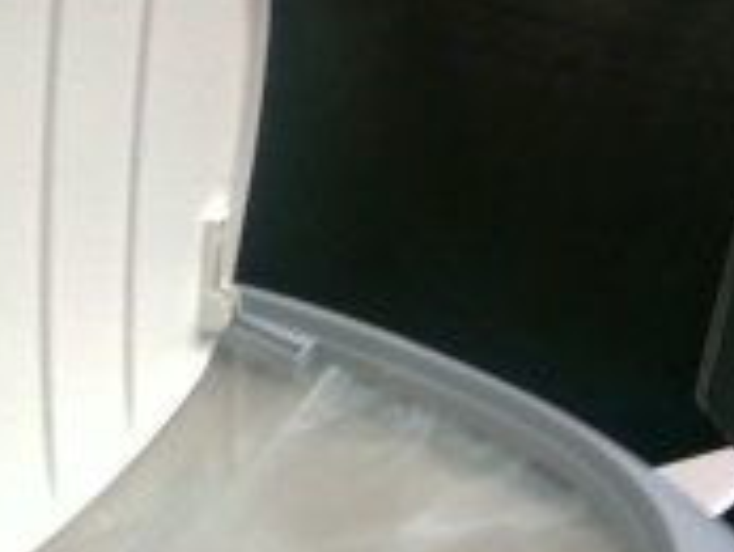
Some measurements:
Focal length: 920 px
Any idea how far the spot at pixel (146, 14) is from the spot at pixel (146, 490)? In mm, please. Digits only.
146
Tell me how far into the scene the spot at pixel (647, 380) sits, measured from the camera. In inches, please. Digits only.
53
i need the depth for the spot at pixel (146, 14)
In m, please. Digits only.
0.20
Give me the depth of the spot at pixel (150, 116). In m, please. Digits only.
0.21
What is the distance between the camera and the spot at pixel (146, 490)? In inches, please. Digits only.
11
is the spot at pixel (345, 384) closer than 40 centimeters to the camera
Yep
